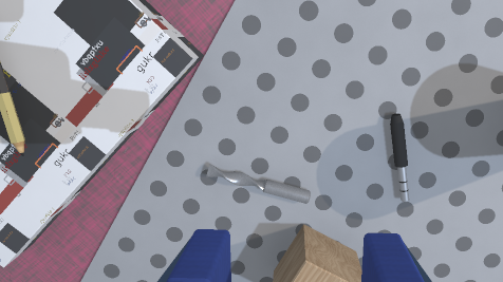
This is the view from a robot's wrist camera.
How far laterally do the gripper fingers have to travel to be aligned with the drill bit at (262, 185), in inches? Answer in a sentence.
Measured left/right from the fingertips, the drill bit at (262, 185) sits 1 inch to the left.
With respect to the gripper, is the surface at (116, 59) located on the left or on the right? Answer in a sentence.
For alignment with the surface at (116, 59), the direction of travel is left.
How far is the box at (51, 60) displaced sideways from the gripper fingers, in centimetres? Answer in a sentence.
The lateral shift required before the jaws line up with the box at (51, 60) is 16 centimetres to the left.
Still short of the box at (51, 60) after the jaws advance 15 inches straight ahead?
no
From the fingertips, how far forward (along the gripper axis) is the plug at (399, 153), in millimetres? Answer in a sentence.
The approach-axis offset between the TCP and the plug at (399, 153) is 178 millimetres.
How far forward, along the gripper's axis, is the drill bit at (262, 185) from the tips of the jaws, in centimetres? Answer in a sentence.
Along where the gripper points, the separation between its tips and the drill bit at (262, 185) is 18 centimetres.
